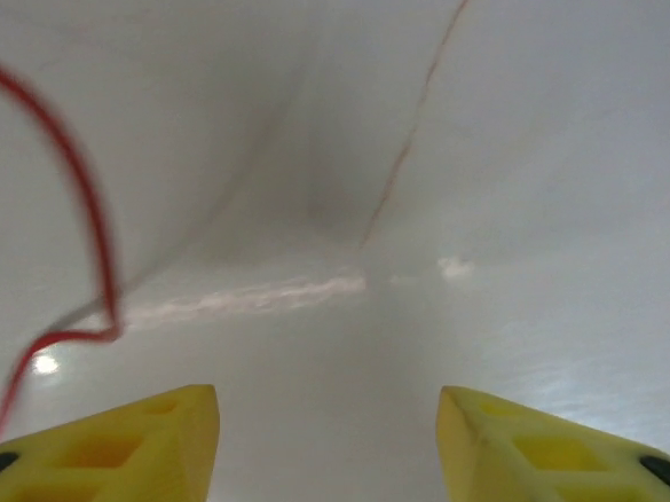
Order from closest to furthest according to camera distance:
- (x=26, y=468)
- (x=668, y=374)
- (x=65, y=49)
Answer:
(x=26, y=468) → (x=65, y=49) → (x=668, y=374)

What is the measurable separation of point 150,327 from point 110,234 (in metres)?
0.029

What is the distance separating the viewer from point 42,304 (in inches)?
4.75

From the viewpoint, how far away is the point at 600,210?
0.378ft

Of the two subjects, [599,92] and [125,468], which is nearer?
[125,468]

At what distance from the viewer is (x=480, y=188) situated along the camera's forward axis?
11.2cm

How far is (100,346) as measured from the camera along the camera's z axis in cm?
12.7

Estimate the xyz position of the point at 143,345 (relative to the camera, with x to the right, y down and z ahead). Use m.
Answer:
(-0.055, 0.027, 0.127)

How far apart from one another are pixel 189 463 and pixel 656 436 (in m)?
0.150

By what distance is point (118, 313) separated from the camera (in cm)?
12.3

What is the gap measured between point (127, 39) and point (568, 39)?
9.6cm

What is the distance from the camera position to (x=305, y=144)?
106 mm

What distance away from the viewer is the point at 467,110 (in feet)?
0.341

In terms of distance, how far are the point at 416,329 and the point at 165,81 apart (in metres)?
0.090

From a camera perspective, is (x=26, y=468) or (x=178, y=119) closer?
(x=26, y=468)

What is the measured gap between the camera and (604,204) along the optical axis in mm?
115

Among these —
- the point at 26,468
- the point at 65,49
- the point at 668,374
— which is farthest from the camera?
the point at 668,374

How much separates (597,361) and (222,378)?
0.111 metres

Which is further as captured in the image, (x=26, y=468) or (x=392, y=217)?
(x=392, y=217)

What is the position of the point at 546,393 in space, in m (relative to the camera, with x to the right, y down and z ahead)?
(0.065, 0.044, 0.139)

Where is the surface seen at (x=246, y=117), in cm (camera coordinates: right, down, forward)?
(-2.0, -3.1, 10.3)

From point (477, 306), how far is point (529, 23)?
7.1 centimetres

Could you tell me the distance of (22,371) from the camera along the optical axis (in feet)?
0.425
